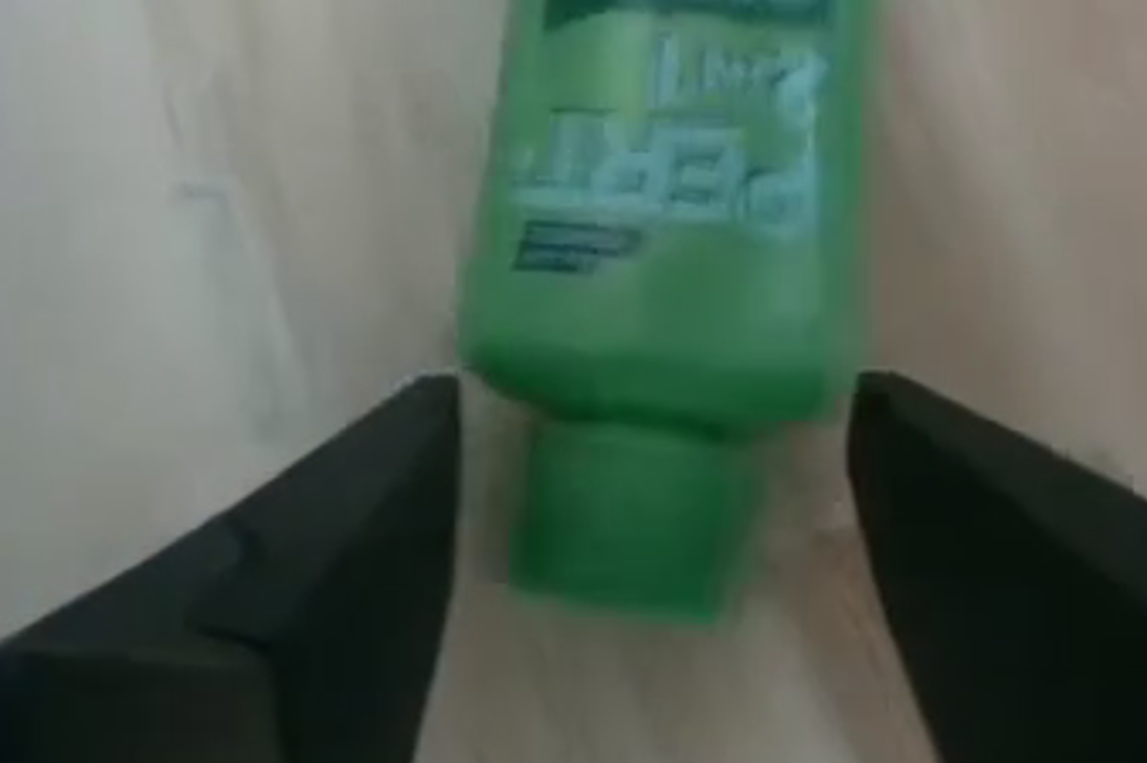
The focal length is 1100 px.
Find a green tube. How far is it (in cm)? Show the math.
Position in the image: (656, 303)
Edge pixels: (501, 98), (859, 125)
Size in the image = √((859 - 501)² + (125 - 98)²) = 359 px
Physical size ≈ 3.4 cm
Distance = focal length × physical size / size in the image = 1100 × 3.4 / 359 = 10.4 cm
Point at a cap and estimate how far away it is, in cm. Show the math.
Position in the image: (643, 493)
Edge pixels: (525, 497), (748, 540)
Size in the image = √((748 - 525)² + (540 - 497)²) = 227 px
Physical size ≈ 2.1 cm
Distance = focal length × physical size / size in the image = 1100 × 2.1 / 227 = 10.2 cm
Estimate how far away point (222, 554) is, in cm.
6.7
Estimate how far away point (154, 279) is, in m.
0.121
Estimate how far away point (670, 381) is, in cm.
9.5
